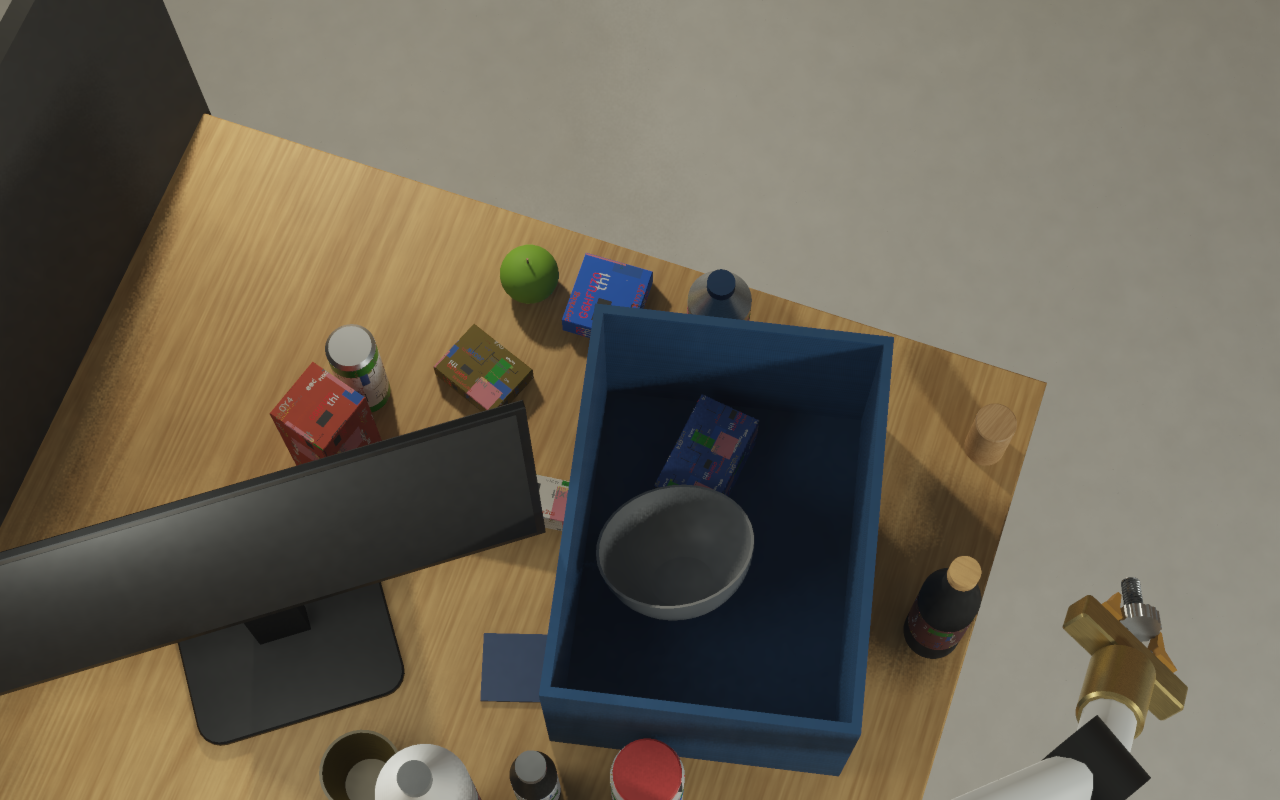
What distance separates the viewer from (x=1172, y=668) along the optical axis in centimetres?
193.3

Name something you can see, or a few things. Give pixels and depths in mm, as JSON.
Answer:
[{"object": "tile", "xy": [512, 667], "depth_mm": 2038}, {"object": "box", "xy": [711, 448], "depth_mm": 2049}]

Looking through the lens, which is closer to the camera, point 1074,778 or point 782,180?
point 1074,778

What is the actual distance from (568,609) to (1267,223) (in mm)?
1643

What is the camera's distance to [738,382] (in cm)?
207.6

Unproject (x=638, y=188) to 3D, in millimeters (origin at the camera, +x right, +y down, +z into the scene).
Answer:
(-2, -338, 3111)

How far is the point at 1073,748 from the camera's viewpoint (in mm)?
1767

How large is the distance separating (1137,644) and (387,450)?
78.4cm

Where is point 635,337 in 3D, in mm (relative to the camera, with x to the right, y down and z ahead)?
(-5, -64, 1995)

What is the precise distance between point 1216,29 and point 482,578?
5.854ft

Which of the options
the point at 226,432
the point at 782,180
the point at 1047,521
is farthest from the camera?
the point at 782,180

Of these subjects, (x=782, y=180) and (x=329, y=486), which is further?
(x=782, y=180)

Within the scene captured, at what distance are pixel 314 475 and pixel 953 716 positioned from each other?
144.8cm

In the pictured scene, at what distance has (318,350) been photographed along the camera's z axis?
7.121 feet

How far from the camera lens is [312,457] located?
1.98 meters

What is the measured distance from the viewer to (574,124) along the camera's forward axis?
3153 mm

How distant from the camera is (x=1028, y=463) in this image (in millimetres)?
2945

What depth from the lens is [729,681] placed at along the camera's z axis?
2.03 meters
